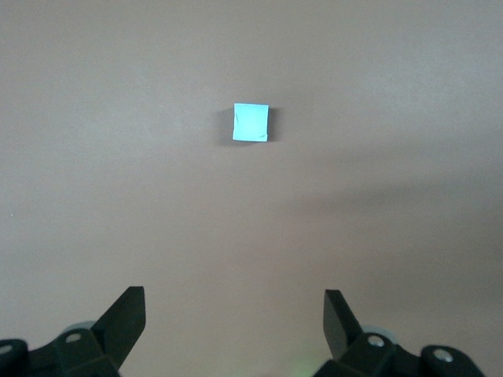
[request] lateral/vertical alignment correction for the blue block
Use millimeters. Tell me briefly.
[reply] The offset is 3 millimeters right and 161 millimeters up.
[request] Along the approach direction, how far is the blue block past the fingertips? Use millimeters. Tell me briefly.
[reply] Something like 393 millimeters.
